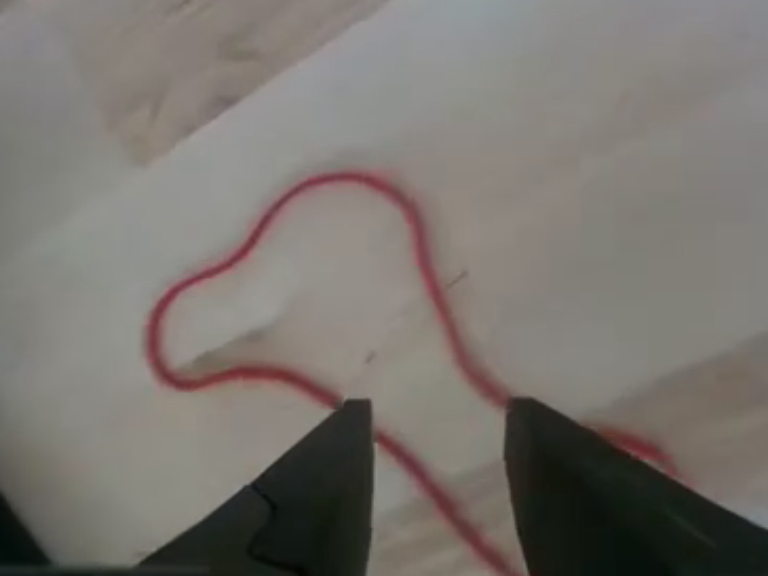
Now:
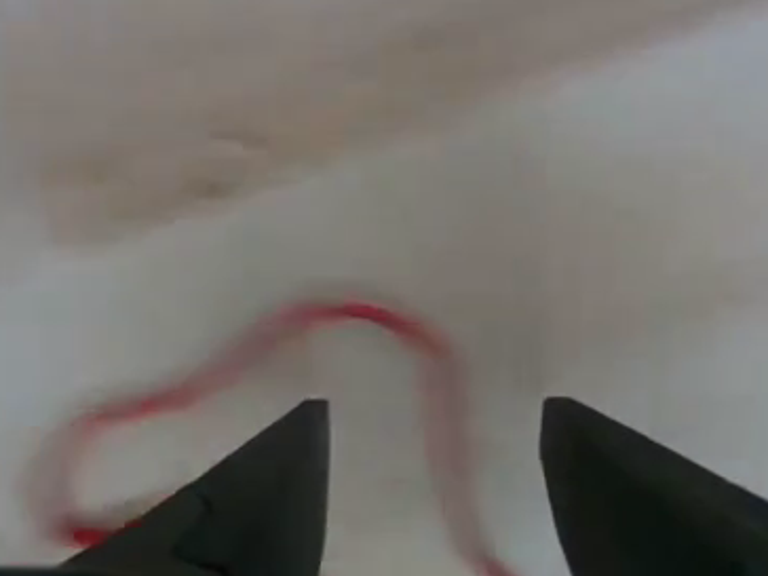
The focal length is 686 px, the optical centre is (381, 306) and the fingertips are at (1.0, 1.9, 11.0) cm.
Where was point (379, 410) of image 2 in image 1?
[372, 254]
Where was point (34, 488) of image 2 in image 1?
[146, 349]
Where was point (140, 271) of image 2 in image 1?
[185, 175]
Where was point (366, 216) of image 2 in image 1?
[339, 96]
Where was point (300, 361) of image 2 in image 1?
[311, 221]
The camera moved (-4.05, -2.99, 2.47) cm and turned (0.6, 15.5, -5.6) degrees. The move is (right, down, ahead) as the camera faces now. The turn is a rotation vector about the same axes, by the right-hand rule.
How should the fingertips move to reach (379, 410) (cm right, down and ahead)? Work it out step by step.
In image 1: (372, 254)
Lens distortion: small
With the camera's turn undone = (372, 254) rotated by (-0.6, -15.5, 5.6) degrees = (187, 249)
Parallax in x = 187 − 379 = -192 px
Pixels from centre = 187 − 381 = -194 px
Depth = (focal length × move right − pixels from centre × move ahead) ÷ parallax = (686 × (-4.05) − (-194) × 2.47) ÷ (-192) = (-2778.3 − (-479.18)) ÷ (-192) = -2299.12 ÷ (-192) = 12.0 cm
Right of the camera = (x − centre x) × depth ÷ focal length = (379 − 381) × 12.0 ÷ 686 = 0.0 cm
Down from the camera = (y − centre y) × depth ÷ focal length = (410 − 306) × 12.0 ÷ 686 = 1.8 cm
Offset = (right, down, depth) − fingertips = (0.0, 1.8, 12.0) − (1.0, 1.9, 11.0) = (-1.0, -0.1, 1.0) cm
Between the fingers? maybe
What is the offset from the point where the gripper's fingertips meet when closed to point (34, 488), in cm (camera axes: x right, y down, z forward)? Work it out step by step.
In image 1: (146, 349)
Lens distortion: small
With the camera's turn undone = (146, 349) rotated by (-0.6, -15.5, 5.6) degrees = (-93, 327)
Parallax in y = 327 − 488 = -161 px
Pixels from centre = 327 − 306 = 21 px
Depth = (focal length × move down − pixels from centre × move ahead) ÷ parallax = (686 × (-2.99) − 21 × 2.47) ÷ (-161) = (-2051.14 − 51.87) ÷ (-161) = -2103.01 ÷ (-161) = 13.1 cm
Right of the camera = (x − centre x) × depth ÷ focal length = (34 − 381) × 13.1 ÷ 686 = -6.6 cm
Down from the camera = (y − centre y) × depth ÷ focal length = (488 − 306) × 13.1 ÷ 686 = 3.5 cm
Offset = (right, down, depth) − fingertips = (-6.6, 3.5, 13.1) − (1.0, 1.9, 11.0) = (-7.6, 1.6, 2.1) cm
Between the fingers? no
